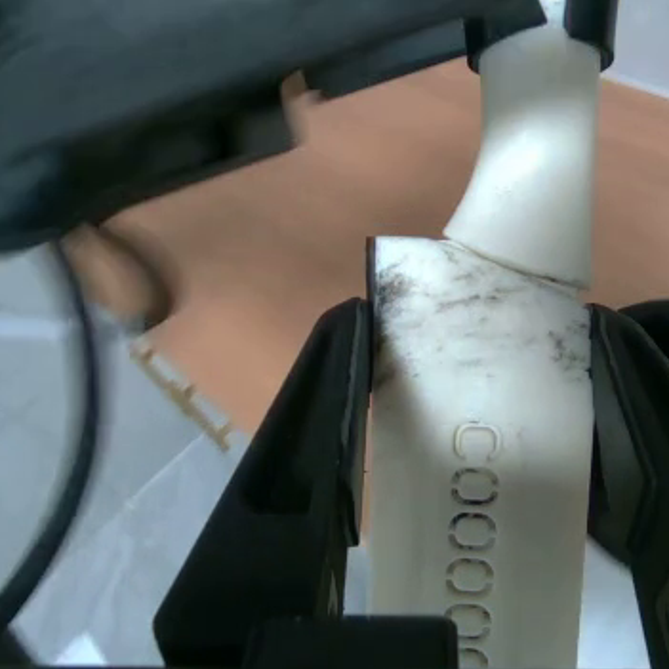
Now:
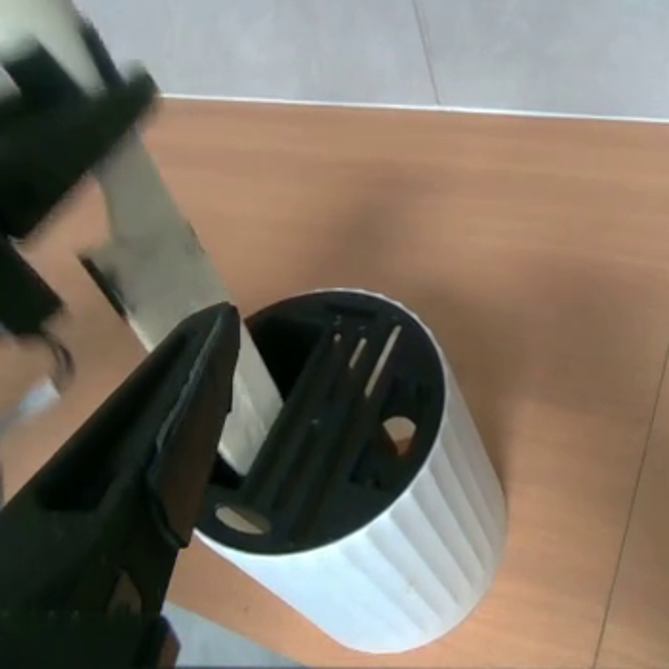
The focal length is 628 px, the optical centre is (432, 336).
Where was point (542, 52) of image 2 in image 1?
out of view
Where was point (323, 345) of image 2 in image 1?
out of view
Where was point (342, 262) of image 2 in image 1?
[598, 250]
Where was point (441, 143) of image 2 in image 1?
out of view
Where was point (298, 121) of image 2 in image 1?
hidden
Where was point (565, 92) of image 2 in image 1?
out of view
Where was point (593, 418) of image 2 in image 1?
out of view
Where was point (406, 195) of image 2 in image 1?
out of view
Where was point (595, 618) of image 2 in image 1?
out of view
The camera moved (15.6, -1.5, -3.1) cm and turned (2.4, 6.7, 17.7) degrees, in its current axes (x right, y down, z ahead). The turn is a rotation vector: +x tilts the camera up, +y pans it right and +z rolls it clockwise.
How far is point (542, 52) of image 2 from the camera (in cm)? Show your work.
Match in image 1: out of view, so can't triangulate
Depth by eye ≈ 65.1 cm
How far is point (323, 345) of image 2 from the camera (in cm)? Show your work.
Match in image 1: out of view, so can't triangulate
Depth by eye ≈ 33.2 cm
